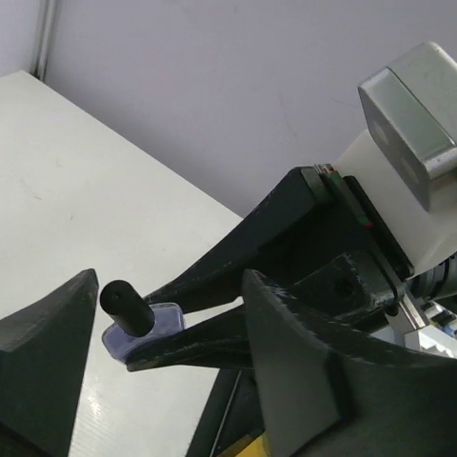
Suppose the image is mirrored so that its top and bottom trade places. Is the small purple bottle near x=140, y=323 then on the right or left side? Answer: Left.
Would tapping the black cap near x=121, y=300 from the right move it closer to the middle of the image? Answer: No.
